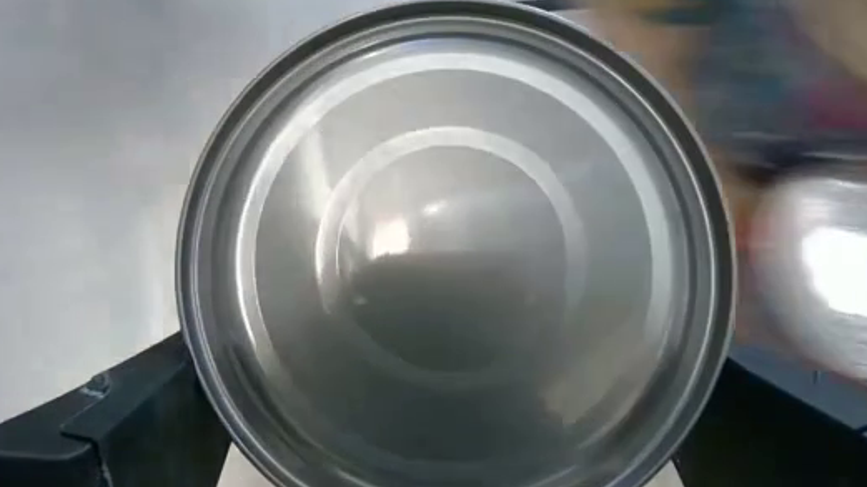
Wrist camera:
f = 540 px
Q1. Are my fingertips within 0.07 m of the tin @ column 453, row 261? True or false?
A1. true

